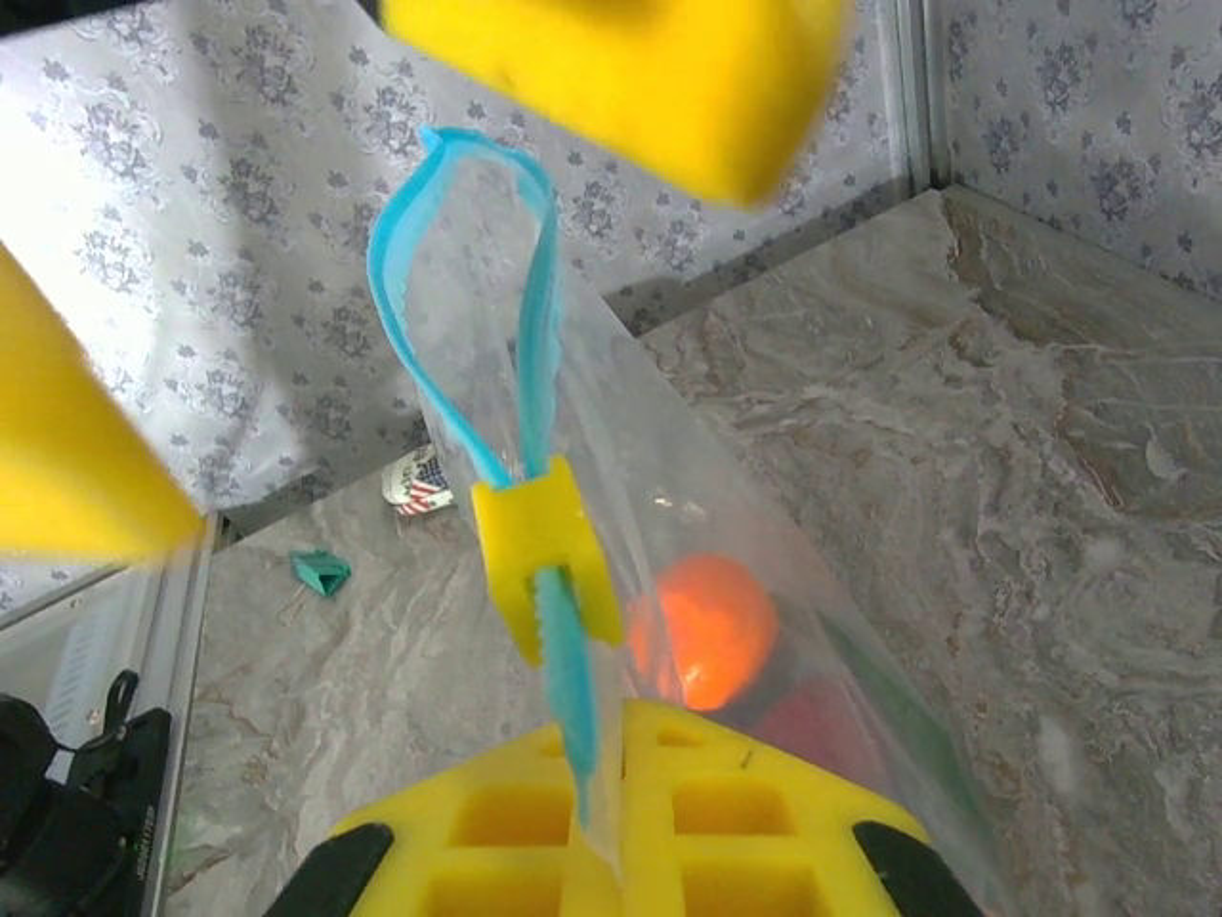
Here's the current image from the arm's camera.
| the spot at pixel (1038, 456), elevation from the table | 0.0 inches. |
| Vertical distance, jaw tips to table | 10.7 inches. |
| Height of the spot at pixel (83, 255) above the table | 9.3 inches. |
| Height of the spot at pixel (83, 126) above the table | 12.0 inches. |
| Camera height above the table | 14.1 inches. |
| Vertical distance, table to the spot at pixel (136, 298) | 7.7 inches. |
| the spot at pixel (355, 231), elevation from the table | 6.5 inches. |
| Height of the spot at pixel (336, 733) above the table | 0.0 inches. |
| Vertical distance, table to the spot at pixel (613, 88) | 13.2 inches. |
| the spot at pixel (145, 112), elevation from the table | 11.7 inches. |
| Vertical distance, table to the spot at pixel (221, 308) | 6.3 inches. |
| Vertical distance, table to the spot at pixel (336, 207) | 7.4 inches. |
